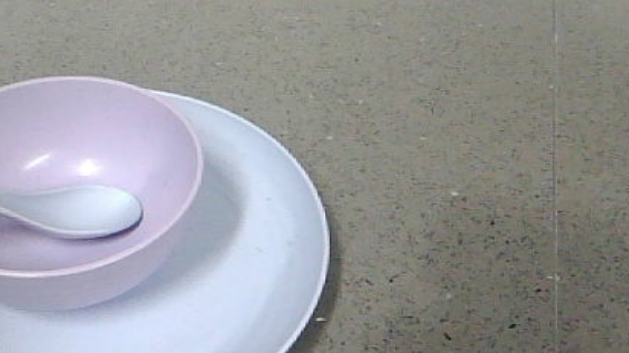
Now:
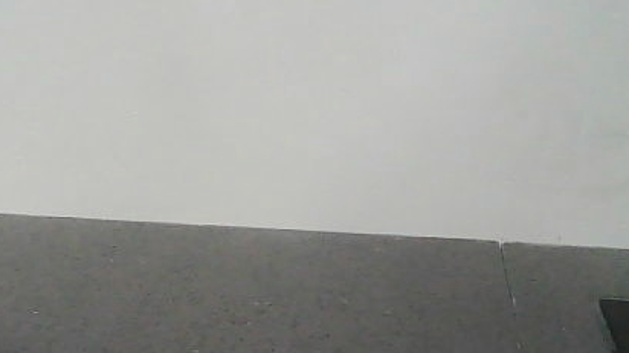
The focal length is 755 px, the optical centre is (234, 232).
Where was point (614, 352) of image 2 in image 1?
out of view
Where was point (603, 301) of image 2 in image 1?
out of view
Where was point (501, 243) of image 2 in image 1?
out of view
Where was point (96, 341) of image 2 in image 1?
[116, 43]
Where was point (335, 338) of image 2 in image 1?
[363, 63]
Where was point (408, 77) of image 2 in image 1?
out of view
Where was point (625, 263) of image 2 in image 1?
out of view
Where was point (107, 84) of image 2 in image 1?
out of view
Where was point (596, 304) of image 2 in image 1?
out of view
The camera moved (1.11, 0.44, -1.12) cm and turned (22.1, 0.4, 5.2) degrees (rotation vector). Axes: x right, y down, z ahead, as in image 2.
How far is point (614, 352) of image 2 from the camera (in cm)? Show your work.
Same point in image 1: out of view, so can't triangulate
Depth by eye ≈ 50.7 cm
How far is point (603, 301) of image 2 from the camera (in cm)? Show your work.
Same point in image 1: out of view, so can't triangulate
Depth by eye ≈ 55.6 cm
